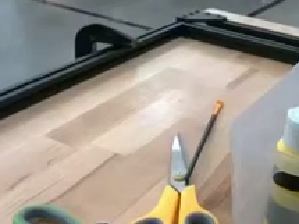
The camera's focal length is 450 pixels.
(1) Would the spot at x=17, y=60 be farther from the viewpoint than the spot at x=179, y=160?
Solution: Yes
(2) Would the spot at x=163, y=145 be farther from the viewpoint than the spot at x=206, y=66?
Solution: No
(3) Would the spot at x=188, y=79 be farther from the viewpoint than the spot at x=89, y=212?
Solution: Yes
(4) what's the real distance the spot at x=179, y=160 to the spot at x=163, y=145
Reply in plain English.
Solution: The estimated distance from the spot at x=163, y=145 to the spot at x=179, y=160 is 4.3cm.
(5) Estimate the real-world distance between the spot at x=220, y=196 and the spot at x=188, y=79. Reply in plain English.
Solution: The straight-line distance between the spot at x=220, y=196 and the spot at x=188, y=79 is 24.6cm.
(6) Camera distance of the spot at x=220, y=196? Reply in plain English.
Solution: Seen from the camera, the spot at x=220, y=196 lies at a depth of 37.0cm.
